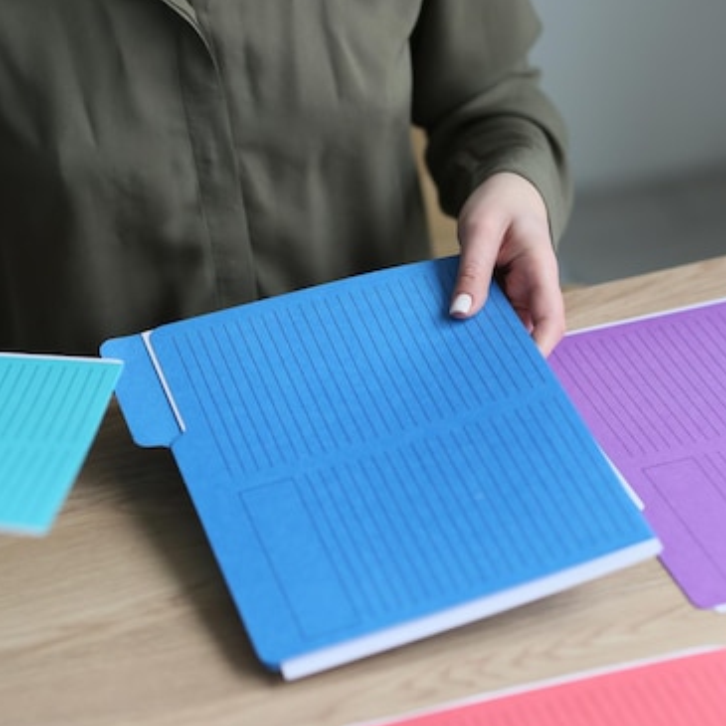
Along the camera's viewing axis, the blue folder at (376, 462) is 1.22m out.
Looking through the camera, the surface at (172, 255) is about 1.48m away.
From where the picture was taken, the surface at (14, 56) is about 1.39m away.
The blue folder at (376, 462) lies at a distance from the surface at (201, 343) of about 0.14m.
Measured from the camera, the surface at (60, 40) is 1.39m away.
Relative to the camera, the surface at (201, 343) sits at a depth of 1.29m.
